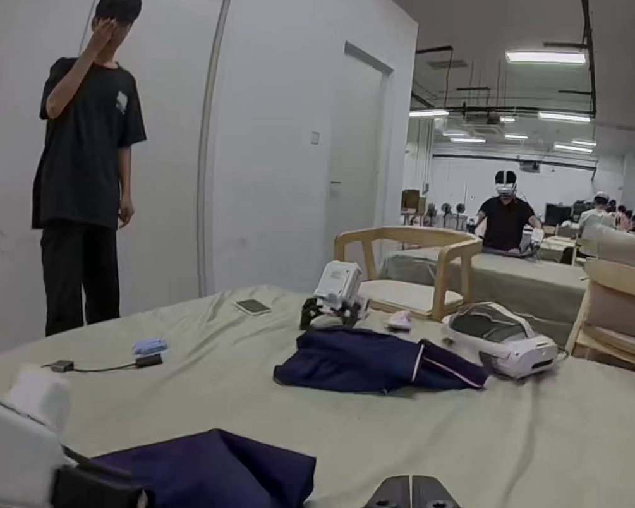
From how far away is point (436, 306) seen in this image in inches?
46.97

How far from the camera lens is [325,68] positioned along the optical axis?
2786mm

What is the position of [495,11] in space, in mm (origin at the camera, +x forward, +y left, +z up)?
(5740, -3100, 5143)

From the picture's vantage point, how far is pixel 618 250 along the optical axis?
896 mm

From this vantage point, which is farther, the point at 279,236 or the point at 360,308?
the point at 279,236

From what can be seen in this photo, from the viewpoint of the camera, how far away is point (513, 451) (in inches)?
15.55

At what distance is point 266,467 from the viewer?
0.329 m

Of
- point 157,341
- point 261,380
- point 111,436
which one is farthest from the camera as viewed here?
point 157,341

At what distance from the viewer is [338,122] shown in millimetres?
3081

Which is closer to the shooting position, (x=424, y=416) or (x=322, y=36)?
(x=424, y=416)

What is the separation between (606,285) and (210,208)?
215.2 centimetres

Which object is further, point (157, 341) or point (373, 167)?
point (373, 167)

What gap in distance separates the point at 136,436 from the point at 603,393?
868 millimetres

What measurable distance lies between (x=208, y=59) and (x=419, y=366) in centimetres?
230.0

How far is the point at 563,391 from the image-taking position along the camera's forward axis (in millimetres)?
551

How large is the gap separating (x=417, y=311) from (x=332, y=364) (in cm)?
66.1

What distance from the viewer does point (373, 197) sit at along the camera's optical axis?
3.645 m

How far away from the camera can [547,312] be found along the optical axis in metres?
1.622

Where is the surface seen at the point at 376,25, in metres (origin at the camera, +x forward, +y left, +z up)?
(3.145, -0.422, 2.283)

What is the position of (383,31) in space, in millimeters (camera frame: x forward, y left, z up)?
(3237, -514, 2286)

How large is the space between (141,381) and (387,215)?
3367 millimetres

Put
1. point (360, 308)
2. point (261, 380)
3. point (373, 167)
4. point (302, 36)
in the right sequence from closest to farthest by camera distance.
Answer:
point (261, 380) < point (360, 308) < point (302, 36) < point (373, 167)

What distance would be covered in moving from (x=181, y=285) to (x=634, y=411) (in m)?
2.315
